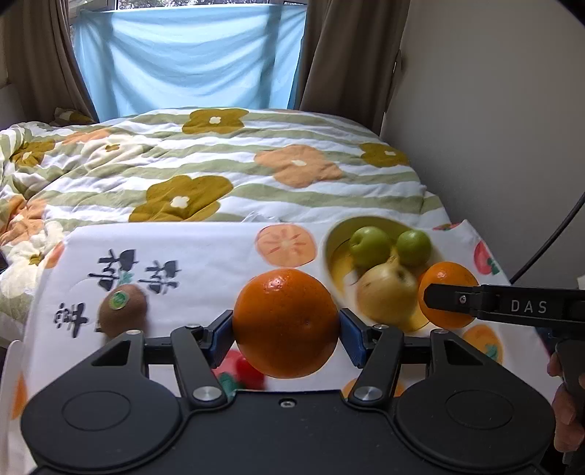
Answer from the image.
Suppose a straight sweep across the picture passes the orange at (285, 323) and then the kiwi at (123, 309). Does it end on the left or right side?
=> left
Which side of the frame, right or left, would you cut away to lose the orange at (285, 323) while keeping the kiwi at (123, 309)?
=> right
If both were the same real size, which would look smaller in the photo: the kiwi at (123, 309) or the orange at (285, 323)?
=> the kiwi
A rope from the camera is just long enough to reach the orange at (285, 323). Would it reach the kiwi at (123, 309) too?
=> no
